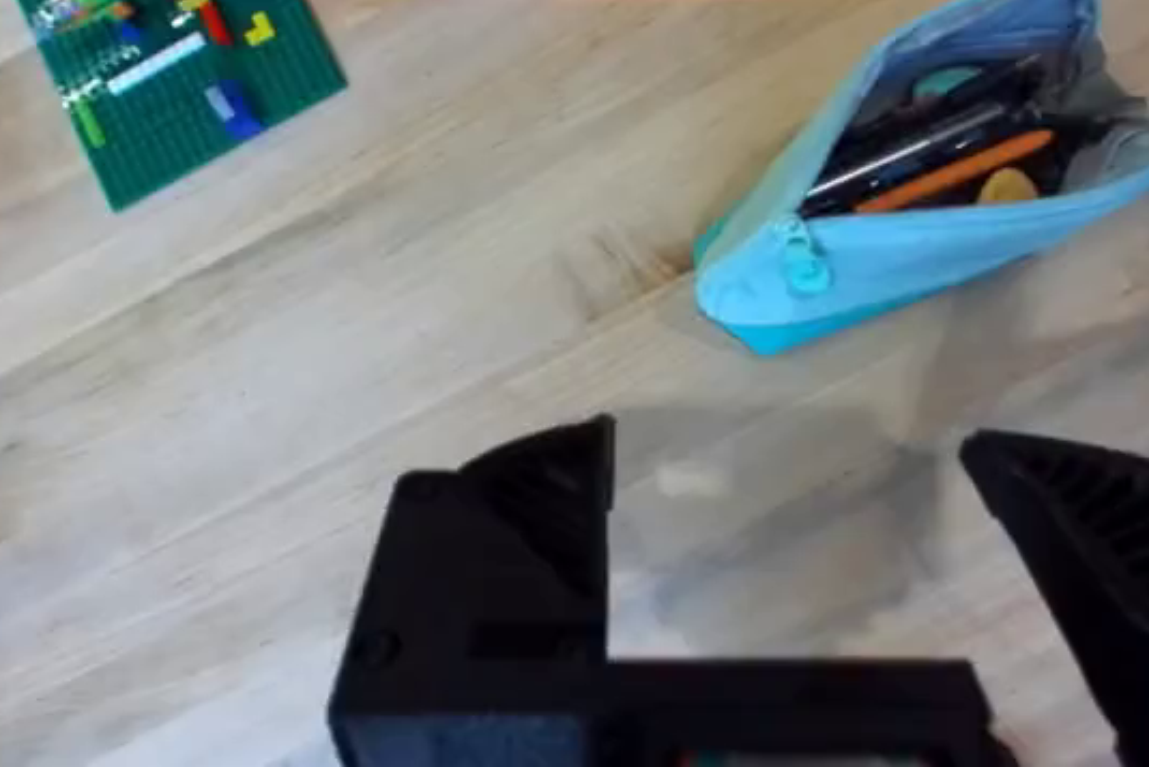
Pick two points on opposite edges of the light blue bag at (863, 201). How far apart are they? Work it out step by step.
Physical size ≈ 22.8 cm
Edges: (696, 297), (1103, 66)
Size in the image = √((1103 - 696)² + (297 - 66)²) = 468 px
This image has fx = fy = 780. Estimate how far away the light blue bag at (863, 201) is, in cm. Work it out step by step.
Depth = focal length × physical size / size in the image = 780 × 22.8 / 468 = 38.0 cm
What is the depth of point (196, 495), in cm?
44.9
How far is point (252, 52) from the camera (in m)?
0.47
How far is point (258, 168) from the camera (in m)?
0.47
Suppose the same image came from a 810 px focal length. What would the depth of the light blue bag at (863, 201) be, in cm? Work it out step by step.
Depth = focal length × physical size / size in the image = 810 × 22.8 / 468 = 39.5 cm
